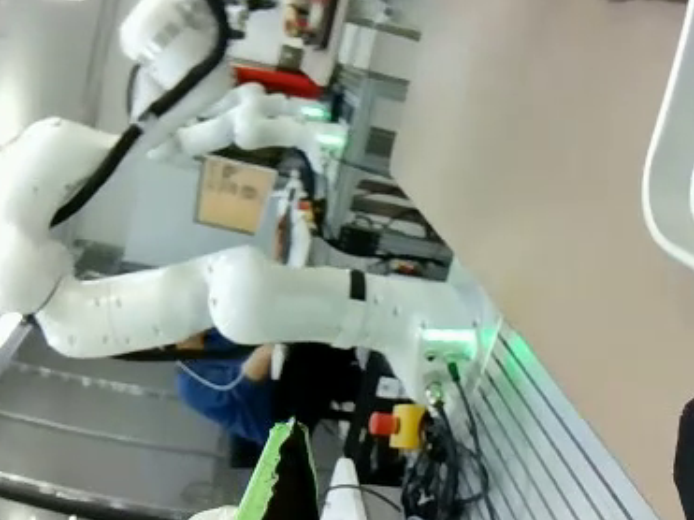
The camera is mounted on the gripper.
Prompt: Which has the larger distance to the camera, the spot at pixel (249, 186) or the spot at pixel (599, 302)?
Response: spot at pixel (249, 186)

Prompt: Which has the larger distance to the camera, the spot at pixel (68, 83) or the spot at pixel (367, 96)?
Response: spot at pixel (68, 83)

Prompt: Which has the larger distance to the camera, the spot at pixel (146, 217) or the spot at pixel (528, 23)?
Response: spot at pixel (146, 217)

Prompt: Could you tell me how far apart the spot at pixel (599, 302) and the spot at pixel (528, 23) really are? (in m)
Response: 0.33

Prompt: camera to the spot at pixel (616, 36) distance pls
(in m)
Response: 0.47

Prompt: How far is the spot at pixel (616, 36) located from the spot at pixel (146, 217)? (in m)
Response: 5.06

